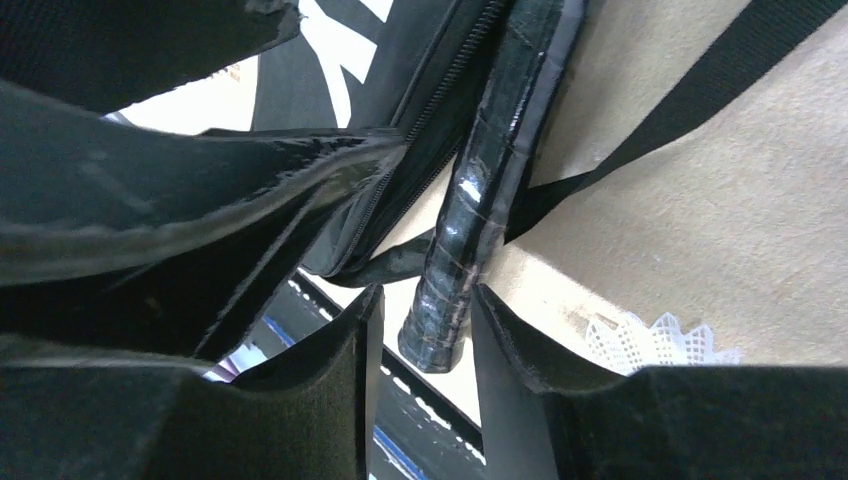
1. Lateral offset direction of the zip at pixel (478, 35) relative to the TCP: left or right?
right
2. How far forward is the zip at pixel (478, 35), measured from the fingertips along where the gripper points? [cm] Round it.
4 centimetres
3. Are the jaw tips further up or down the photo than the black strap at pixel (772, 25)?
down
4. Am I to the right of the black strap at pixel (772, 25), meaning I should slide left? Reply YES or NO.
NO
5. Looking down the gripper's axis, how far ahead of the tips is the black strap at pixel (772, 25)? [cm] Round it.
2 centimetres
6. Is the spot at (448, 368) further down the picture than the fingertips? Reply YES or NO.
YES
